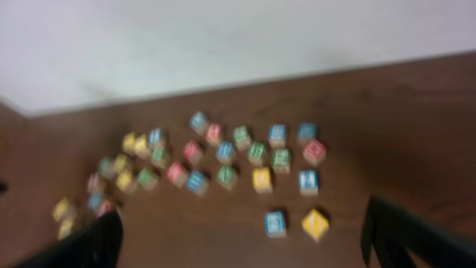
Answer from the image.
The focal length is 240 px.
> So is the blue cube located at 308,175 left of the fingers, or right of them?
Confirmed: right.
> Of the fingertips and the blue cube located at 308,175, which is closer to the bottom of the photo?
The fingertips are nearer the bottom of the photo than the blue cube located at 308,175.
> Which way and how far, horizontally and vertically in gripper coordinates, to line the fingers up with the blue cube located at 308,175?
The gripper should go 12.5 centimeters to the right and 17.0 centimeters down.
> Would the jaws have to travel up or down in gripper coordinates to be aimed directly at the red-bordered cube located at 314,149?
You'd move down.
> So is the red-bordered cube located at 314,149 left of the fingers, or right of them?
Confirmed: right.
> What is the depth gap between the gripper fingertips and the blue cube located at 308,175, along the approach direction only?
Roughly 28.1 centimeters.
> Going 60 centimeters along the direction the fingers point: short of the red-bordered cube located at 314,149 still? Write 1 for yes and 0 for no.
0
